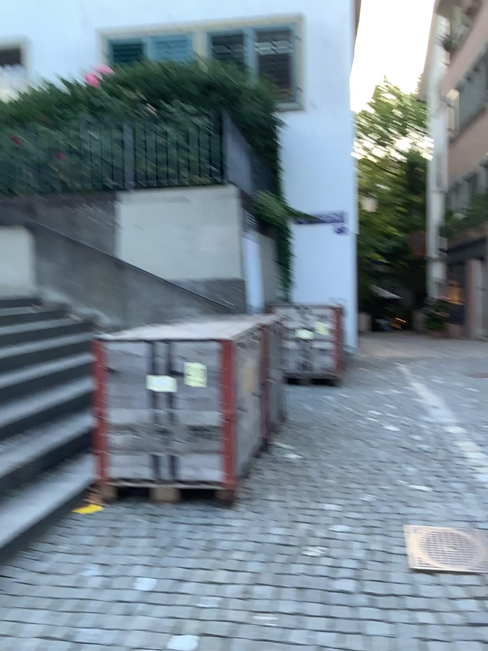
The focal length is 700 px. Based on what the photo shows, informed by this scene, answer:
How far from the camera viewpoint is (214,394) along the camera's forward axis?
380cm

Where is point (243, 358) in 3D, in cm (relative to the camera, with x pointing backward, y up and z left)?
(-406, -20, 0)

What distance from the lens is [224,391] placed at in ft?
12.5

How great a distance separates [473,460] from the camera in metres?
4.56

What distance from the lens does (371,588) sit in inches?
111

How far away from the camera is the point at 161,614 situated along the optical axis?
8.48 ft

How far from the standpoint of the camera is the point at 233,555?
10.3ft

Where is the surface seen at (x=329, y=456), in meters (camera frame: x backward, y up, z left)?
(-4.70, -0.89, -0.57)

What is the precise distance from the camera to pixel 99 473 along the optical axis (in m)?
3.92

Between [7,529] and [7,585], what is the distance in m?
0.43

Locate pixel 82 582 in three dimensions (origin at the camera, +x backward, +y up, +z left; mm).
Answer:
(-2849, -1063, 667)

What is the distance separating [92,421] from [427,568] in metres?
1.95

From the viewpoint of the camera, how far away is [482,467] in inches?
174

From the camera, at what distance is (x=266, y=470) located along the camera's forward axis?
4.45m

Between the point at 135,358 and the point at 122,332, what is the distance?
8.1 inches

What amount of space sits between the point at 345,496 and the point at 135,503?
1180mm
